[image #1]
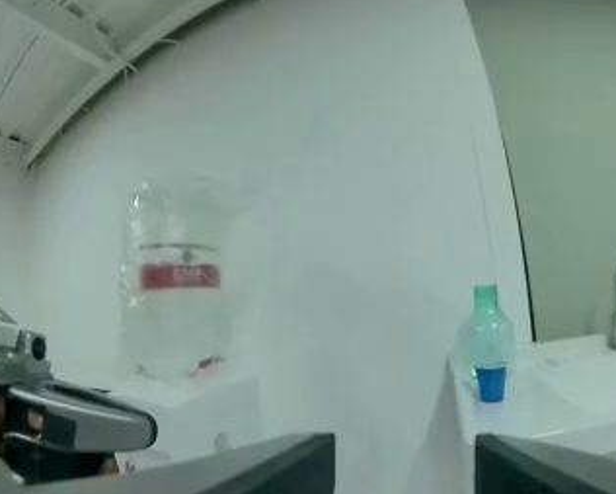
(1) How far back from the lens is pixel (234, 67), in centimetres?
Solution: Roughly 145.2 cm
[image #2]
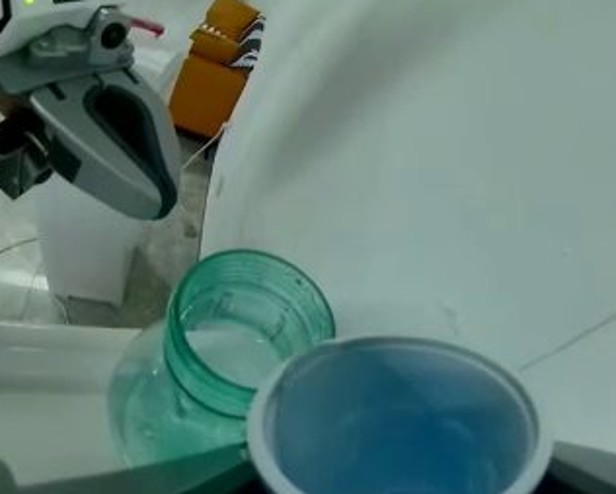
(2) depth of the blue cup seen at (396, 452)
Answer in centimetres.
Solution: Roughly 8.9 cm
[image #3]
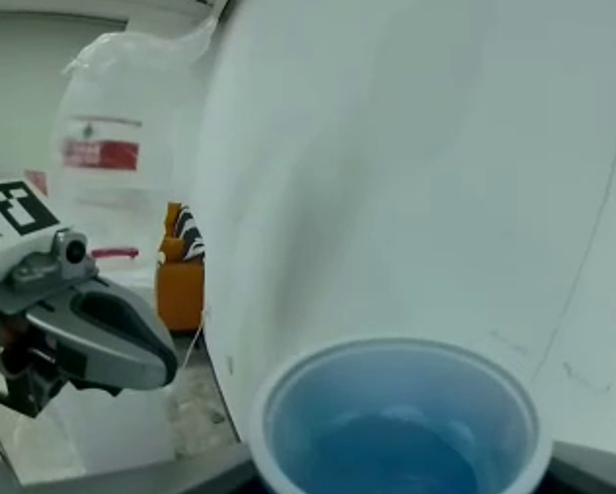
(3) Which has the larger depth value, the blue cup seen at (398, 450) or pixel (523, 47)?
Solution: Pixel (523, 47)
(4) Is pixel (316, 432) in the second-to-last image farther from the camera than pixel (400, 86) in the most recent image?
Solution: No
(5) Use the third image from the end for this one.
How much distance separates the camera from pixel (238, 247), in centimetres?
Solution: Roughly 119.1 cm
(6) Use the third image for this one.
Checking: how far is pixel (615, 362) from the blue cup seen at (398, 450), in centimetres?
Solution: Roughly 18.3 cm
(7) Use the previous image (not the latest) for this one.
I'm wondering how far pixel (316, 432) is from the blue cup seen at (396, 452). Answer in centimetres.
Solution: Roughly 3.2 cm
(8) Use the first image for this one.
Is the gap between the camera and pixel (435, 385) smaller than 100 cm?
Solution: Yes
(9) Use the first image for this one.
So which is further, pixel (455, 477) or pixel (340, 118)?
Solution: Pixel (340, 118)
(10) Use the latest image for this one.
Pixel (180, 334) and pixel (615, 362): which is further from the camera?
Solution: Pixel (180, 334)
